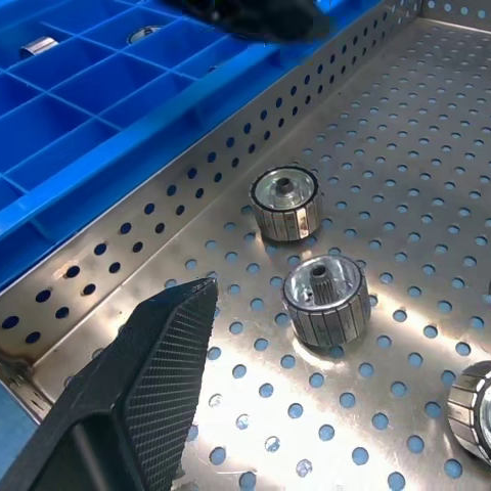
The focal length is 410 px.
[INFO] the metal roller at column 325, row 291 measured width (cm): 3.9
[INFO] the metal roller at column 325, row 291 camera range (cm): 19.3
